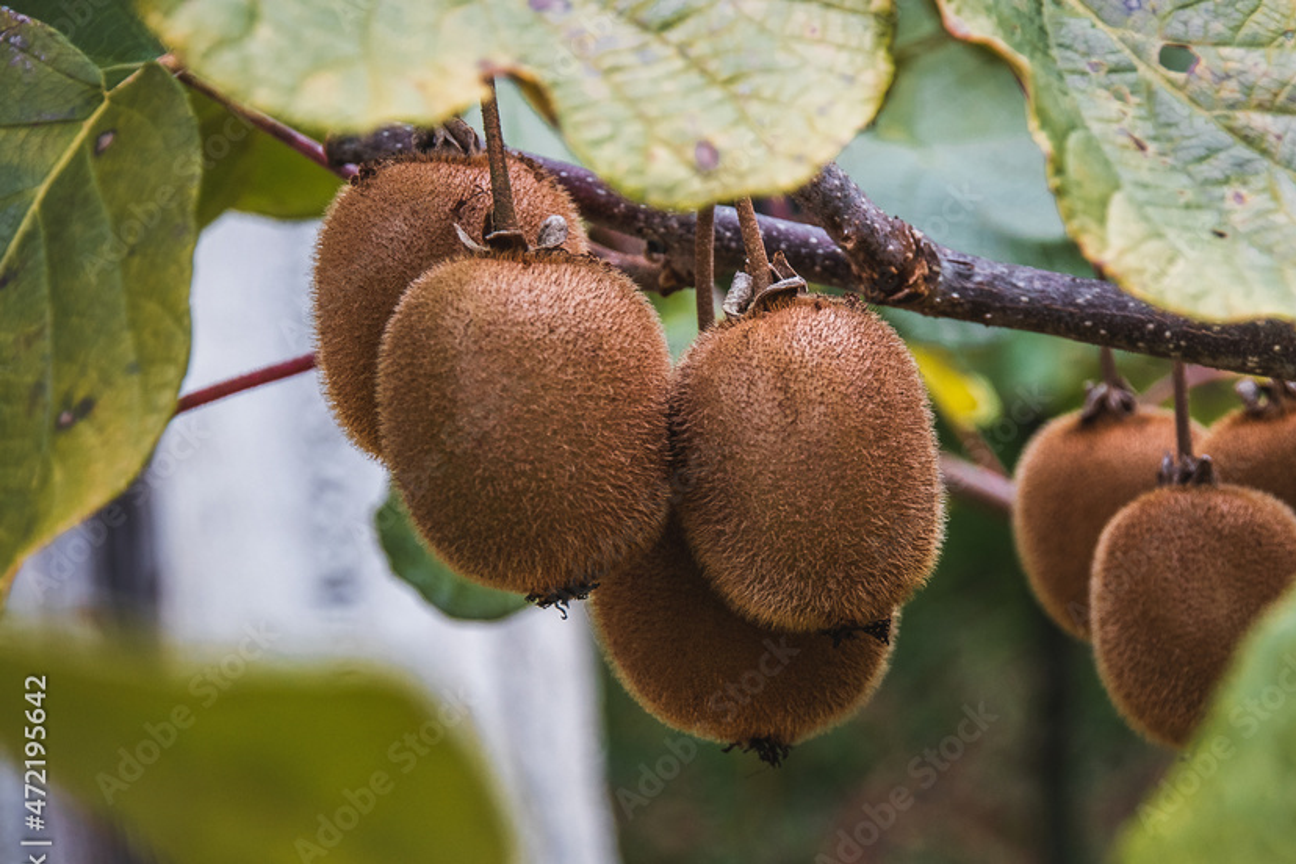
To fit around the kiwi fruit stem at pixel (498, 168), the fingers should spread 0.004 m.
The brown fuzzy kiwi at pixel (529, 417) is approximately 0.054 m in width.
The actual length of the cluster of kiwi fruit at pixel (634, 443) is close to 0.134 m.
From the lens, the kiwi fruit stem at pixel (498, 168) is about 0.391 m away.
